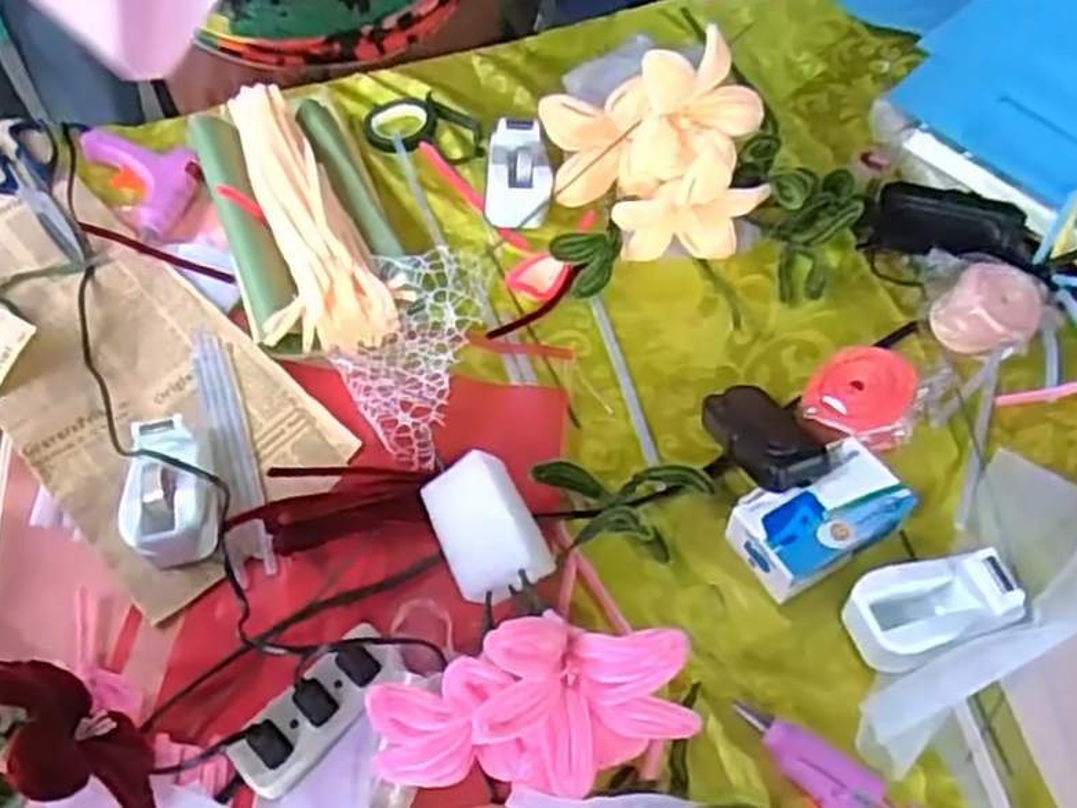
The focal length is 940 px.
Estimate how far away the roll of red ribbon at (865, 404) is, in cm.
67.2
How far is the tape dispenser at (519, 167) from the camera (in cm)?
81.8
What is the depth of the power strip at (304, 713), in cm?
57.5
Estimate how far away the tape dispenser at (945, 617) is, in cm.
60.2
